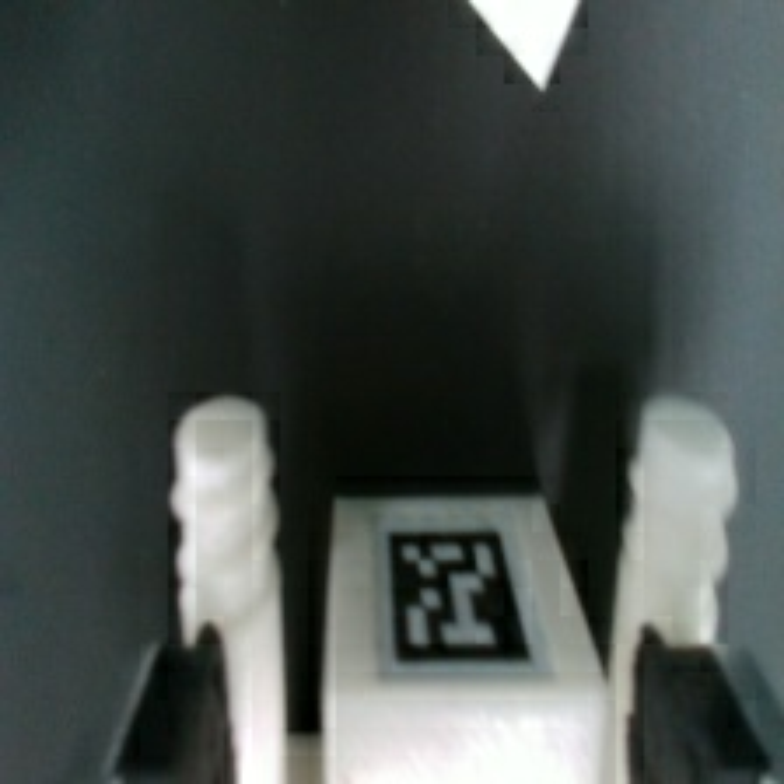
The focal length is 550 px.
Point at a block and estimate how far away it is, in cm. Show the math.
Pixel: (460, 649)
Endpoints: (327, 640), (589, 640)
Span in the image = 589 - 327 = 262 px
True span ~ 3.3 cm
Distance = focal length * true span / span in the image = 550 * 3.3 / 262 = 6.9 cm
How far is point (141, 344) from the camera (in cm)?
9.7
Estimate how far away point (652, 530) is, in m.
0.074
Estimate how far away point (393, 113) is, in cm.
9.1
